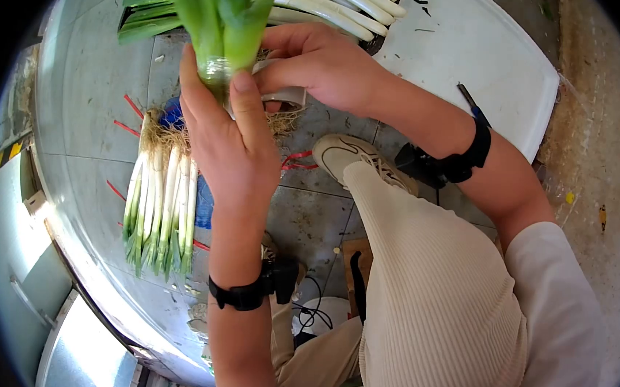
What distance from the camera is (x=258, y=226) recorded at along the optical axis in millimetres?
209

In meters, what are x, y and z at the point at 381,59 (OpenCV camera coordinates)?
(0.142, -0.286, 0.394)

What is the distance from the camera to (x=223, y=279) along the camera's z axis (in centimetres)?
21.3

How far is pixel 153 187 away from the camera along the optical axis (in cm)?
50.6

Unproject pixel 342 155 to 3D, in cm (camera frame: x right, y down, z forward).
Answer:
(6.8, -8.2, 47.0)

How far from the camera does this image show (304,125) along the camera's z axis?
495 mm

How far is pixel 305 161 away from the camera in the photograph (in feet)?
1.748

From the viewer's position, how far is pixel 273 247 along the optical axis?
0.652 m

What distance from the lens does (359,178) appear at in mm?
322

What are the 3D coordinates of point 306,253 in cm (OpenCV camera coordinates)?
(-1.2, 18.0, 66.3)

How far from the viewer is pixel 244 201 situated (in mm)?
188

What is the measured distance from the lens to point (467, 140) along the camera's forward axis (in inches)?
6.46
